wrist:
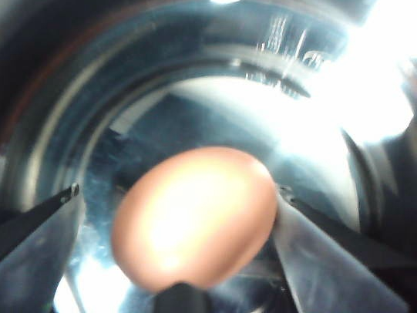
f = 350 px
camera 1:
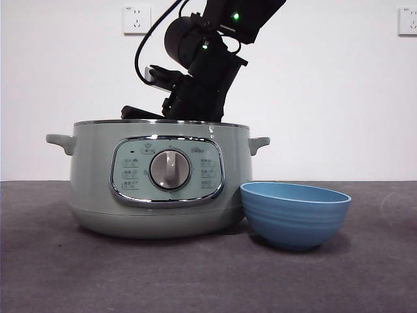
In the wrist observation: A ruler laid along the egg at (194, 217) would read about 5.6 centimetres.
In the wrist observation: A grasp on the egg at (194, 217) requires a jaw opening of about 4.0 centimetres.
